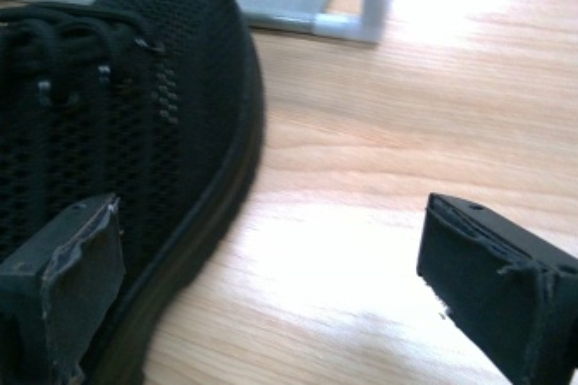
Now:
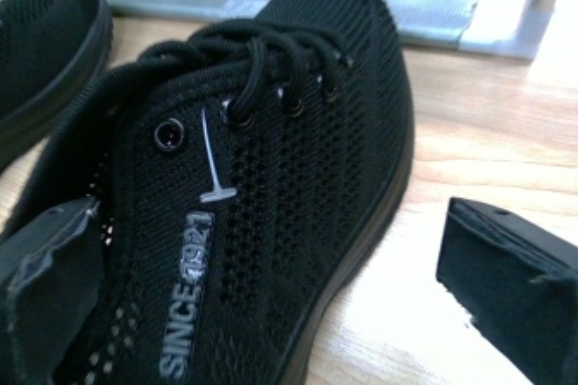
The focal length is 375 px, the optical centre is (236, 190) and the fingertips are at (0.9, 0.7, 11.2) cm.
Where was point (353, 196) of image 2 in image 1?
[167, 194]
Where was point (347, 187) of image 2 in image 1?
[157, 185]
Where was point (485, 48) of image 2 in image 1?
[336, 33]
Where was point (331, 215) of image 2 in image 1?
[134, 217]
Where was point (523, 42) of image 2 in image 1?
[367, 26]
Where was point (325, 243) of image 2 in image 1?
[129, 247]
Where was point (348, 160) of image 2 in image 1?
[156, 156]
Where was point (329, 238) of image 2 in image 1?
[133, 241]
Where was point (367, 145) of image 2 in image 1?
[186, 137]
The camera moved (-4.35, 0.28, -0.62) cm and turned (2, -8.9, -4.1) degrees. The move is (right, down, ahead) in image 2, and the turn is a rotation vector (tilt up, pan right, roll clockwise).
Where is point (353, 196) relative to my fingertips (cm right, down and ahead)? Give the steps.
Match in image 1: (167, 194)
Lens distortion: small
Without the rotation = (167, 194) rotated by (-2, 8.9, 4.1) degrees = (225, 204)
Disparity in x = 225 - 353 = -128 px
Pixels from centre = 225 - 236 = -11 px
Depth = (focal length · move right - pixels from centre · move ahead) / disparity = (375 · (-4.35) - (-11) · (-0.62)) / (-128) = (-1631.25 - 6.82) / (-128) = -1638.07 / (-128) = 12.8 cm
Right of the camera = (x - centre x) · depth / focal length = (353 - 236) · 12.8 / 375 = 4.0 cm
Down from the camera = (y - centre y) · depth / focal length = (196 - 190) · 12.8 / 375 = 0.2 cm
From the fingertips = (right, down, depth) - fingertips = (4.0, 0.2, 12.8) - (0.9, 0.7, 11.2) = (3.1, -0.5, 1.6) cm
Between the fingers? no
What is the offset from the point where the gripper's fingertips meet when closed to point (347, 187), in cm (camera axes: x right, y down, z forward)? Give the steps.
Match in image 1: (157, 185)
Lens distortion: small
Without the rotation = (157, 185) rotated by (-2, 8.9, 4.1) degrees = (216, 195)
Disparity in x = 216 - 347 = -131 px
Pixels from centre = 216 - 236 = -20 px
Depth = (focal length · move right - pixels from centre · move ahead) / disparity = (375 · (-4.35) - (-20) · (-0.62)) / (-131) = (-1631.25 - 12.4) / (-131) = -1643.65 / (-131) = 12.5 cm
Right of the camera = (x - centre x) · depth / focal length = (347 - 236) · 12.5 / 375 = 3.7 cm
Down from the camera = (y - centre y) · depth / focal length = (187 - 190) · 12.5 / 375 = -0.1 cm
From the fingertips = (right, down, depth) - fingertips = (3.7, -0.1, 12.5) - (0.9, 0.7, 11.2) = (2.8, -0.8, 1.3) cm
Between the fingers? maybe
